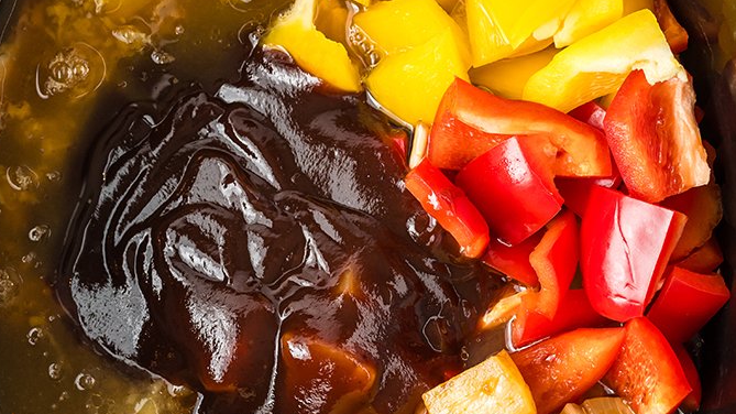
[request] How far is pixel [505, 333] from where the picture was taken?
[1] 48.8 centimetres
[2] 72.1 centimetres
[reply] [1]
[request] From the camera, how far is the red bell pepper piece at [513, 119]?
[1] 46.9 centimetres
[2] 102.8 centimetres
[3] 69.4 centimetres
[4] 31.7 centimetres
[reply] [1]
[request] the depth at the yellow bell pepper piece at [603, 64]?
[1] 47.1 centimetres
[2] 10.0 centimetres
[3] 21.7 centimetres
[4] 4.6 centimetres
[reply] [1]
